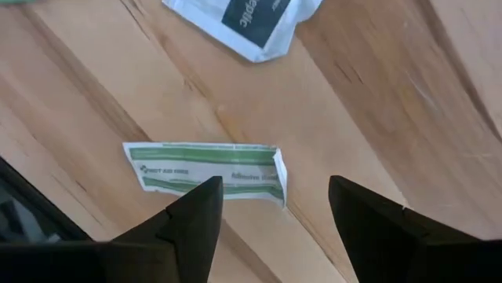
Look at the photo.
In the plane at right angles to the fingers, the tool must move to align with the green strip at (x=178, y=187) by 2 in left and 1 in down.
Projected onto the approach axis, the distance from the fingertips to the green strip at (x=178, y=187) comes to 1 in.
